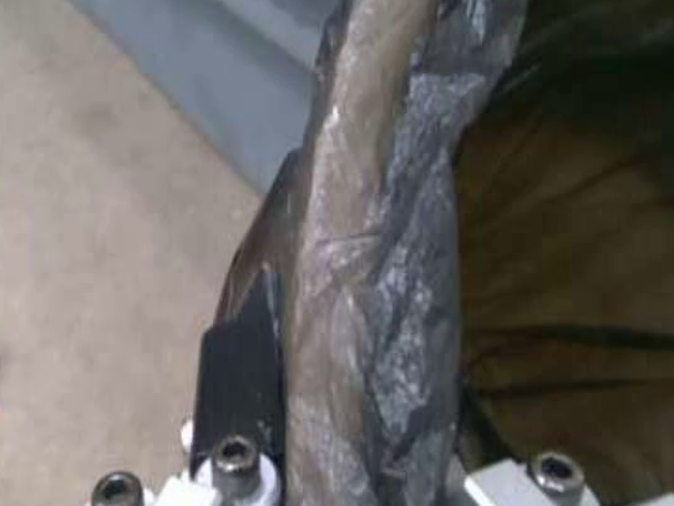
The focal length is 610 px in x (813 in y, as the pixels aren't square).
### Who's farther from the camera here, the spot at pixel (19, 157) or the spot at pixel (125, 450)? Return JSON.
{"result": "spot at pixel (19, 157)"}

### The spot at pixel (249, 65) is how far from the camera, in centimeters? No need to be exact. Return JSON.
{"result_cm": 65}

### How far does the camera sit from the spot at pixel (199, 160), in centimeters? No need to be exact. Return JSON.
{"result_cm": 79}

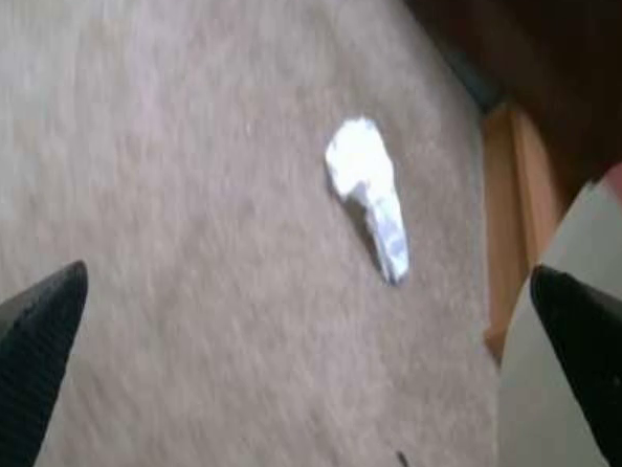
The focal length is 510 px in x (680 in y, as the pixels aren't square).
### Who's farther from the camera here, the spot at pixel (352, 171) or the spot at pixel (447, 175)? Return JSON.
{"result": "spot at pixel (447, 175)"}

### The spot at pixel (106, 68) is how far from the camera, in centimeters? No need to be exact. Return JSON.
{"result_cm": 27}

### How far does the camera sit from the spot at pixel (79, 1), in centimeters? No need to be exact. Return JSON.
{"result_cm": 27}

